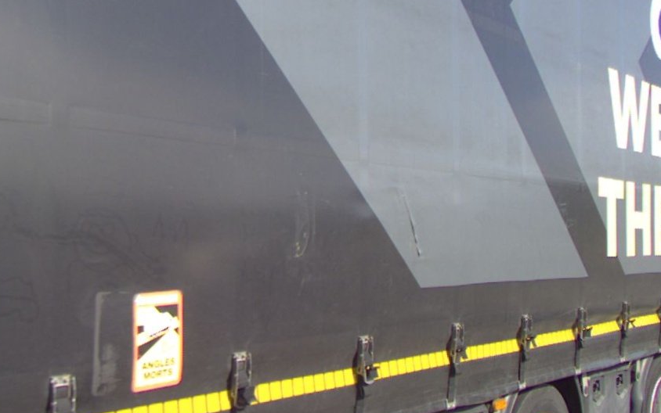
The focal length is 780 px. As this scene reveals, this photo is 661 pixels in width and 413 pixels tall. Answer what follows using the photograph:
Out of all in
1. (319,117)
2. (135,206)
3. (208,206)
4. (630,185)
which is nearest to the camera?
(135,206)

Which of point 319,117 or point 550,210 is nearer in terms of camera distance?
point 319,117

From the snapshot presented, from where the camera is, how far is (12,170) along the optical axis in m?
1.74

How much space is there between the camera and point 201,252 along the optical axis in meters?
2.06

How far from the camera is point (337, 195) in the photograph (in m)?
2.65

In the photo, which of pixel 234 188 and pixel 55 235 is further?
pixel 234 188

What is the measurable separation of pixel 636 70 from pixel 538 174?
1438 millimetres

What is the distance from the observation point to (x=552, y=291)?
392cm

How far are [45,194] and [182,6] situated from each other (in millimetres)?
666

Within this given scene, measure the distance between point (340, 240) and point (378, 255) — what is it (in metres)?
0.29

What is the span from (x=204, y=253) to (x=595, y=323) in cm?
297

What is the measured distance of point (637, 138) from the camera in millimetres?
4738

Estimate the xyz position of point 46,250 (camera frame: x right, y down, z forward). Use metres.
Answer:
(-0.65, 0.10, 1.71)

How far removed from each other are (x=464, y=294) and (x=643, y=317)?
2.22m

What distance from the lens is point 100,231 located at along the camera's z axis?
182 centimetres

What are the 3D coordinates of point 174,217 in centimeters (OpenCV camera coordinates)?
(-41, 3, 199)

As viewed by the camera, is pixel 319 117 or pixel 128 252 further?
pixel 319 117

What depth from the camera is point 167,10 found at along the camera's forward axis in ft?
6.56

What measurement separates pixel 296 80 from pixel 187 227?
2.25ft

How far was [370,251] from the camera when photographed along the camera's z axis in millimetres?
2702

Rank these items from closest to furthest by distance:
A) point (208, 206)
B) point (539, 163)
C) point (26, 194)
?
point (26, 194), point (208, 206), point (539, 163)

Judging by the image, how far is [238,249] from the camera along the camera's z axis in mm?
2287

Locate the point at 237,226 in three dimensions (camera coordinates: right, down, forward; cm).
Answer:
(-27, 5, 221)
